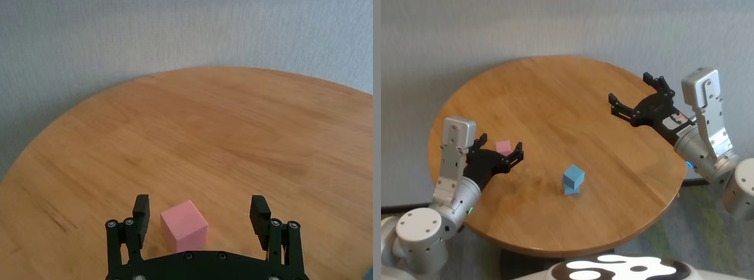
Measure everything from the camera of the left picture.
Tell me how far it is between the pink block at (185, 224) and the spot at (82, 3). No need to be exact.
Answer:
38 cm
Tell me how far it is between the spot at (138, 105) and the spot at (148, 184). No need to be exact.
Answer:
18 cm
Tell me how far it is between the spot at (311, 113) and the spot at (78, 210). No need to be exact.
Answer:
36 cm
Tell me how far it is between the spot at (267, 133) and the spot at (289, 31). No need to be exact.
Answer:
37 cm
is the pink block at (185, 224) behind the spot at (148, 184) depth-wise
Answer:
nope
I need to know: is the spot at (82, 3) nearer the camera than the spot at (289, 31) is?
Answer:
yep
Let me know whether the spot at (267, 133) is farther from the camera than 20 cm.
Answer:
yep
